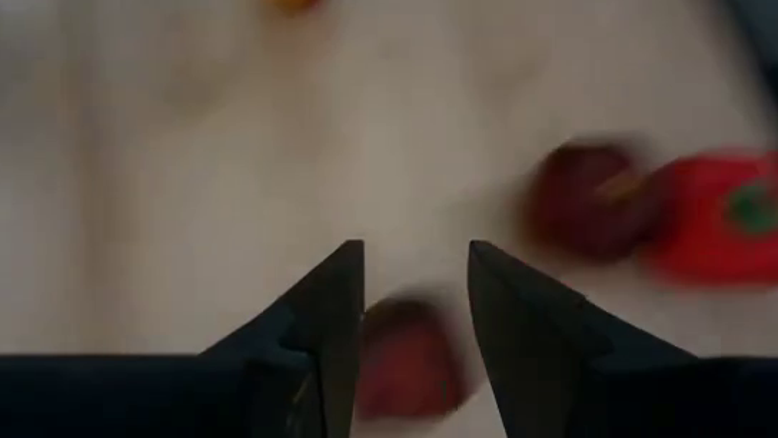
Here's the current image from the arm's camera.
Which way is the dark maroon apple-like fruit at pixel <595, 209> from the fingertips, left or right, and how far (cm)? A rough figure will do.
Right by 9 centimeters.
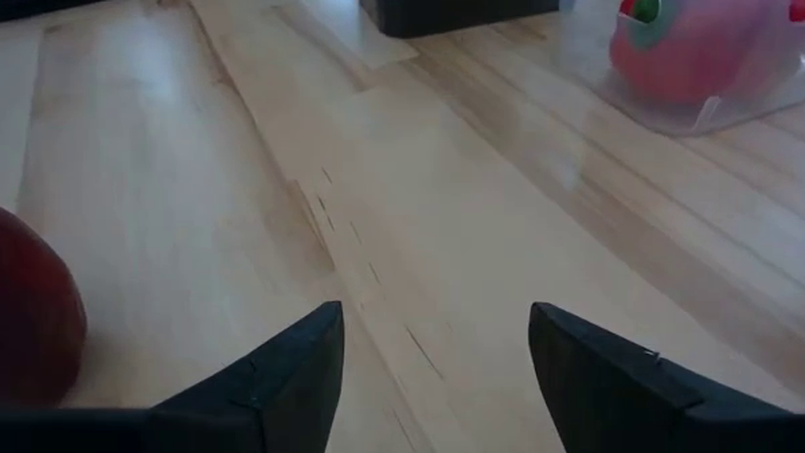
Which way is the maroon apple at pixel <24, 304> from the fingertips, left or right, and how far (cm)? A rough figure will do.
Left by 13 centimeters.
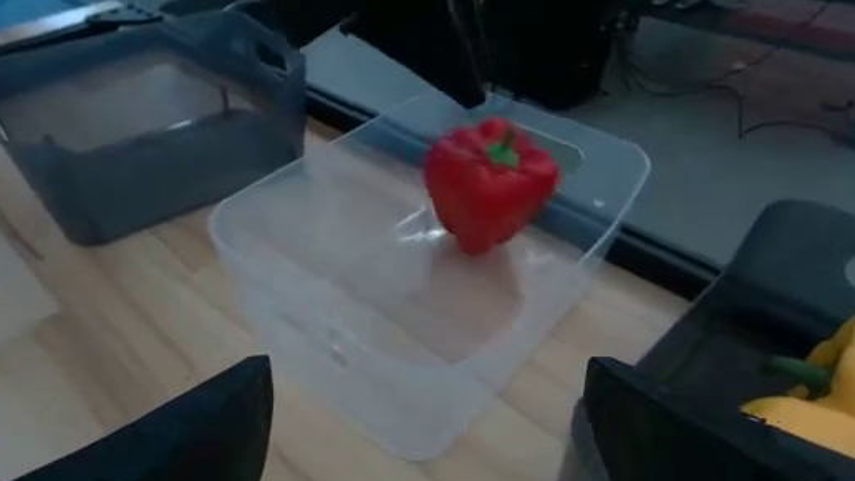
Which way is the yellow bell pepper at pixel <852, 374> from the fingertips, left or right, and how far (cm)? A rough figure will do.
Right by 16 centimeters.
